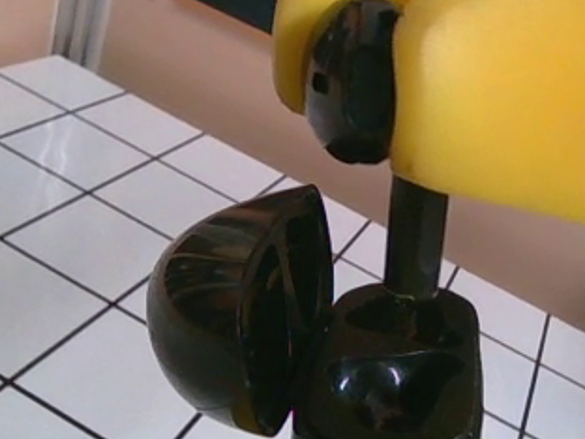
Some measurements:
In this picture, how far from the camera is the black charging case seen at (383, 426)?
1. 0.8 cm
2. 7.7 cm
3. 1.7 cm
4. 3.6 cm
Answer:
2
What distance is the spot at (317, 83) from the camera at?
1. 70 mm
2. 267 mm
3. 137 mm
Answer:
1
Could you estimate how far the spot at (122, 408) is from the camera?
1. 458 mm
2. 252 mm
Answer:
1
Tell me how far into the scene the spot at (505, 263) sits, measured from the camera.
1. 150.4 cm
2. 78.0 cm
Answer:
2
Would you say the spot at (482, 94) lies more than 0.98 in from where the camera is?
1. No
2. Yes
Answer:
2
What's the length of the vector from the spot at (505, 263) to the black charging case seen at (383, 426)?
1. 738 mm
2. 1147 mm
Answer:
1
